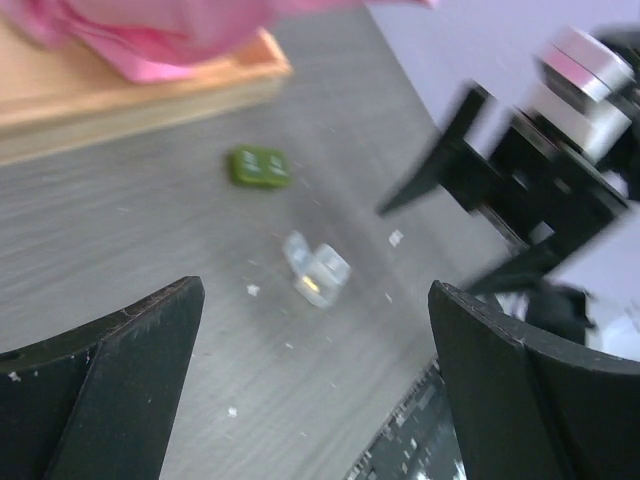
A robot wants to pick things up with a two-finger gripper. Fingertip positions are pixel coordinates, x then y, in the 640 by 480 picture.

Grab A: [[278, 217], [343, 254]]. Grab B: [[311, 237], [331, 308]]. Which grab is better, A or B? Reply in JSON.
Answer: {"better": "B", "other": "slips"}

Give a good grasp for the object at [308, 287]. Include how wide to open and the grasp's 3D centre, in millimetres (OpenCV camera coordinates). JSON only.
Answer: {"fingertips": [[273, 253], [342, 285]], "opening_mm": 90, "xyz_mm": [-11, 30, 408]}

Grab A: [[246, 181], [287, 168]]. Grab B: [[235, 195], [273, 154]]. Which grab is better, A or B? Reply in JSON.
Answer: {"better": "B", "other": "finger_hits_object"}

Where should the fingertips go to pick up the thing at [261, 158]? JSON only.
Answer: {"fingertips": [[242, 202], [243, 142]]}

